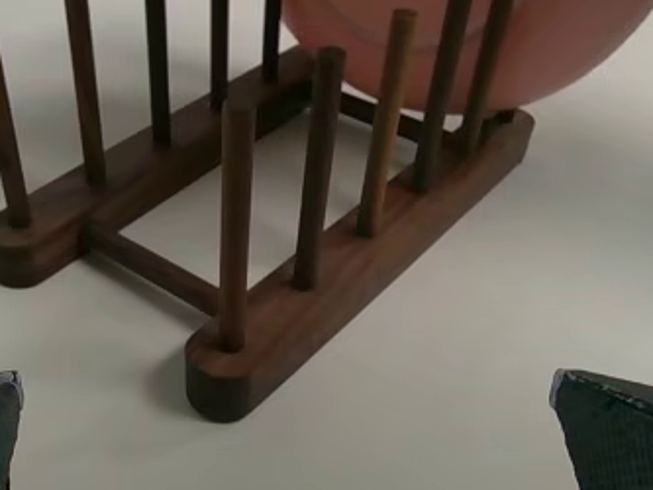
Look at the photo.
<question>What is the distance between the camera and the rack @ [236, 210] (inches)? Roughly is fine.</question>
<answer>8</answer>
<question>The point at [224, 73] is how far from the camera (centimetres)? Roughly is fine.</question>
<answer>34</answer>
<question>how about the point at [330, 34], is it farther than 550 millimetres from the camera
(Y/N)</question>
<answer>N</answer>
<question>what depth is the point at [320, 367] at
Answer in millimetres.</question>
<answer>248</answer>
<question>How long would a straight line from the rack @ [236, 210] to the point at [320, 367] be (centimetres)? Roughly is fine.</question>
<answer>7</answer>
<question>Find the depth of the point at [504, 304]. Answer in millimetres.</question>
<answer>281</answer>
